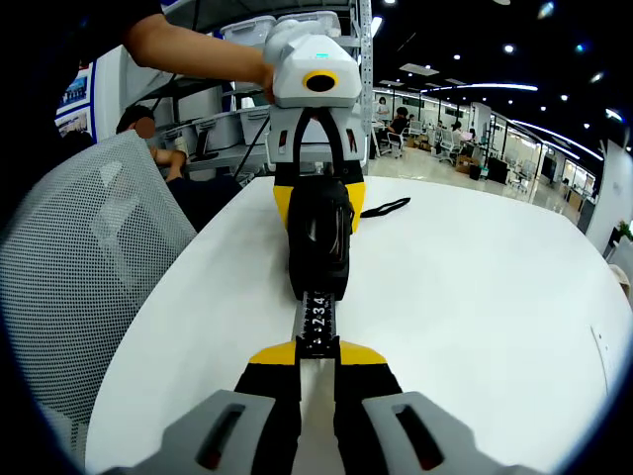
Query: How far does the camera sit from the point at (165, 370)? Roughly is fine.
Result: It's 10 centimeters away.
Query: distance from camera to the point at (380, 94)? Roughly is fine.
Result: 459 centimeters.
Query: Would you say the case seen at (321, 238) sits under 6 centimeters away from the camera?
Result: no
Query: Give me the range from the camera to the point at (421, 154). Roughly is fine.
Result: 430 centimeters.
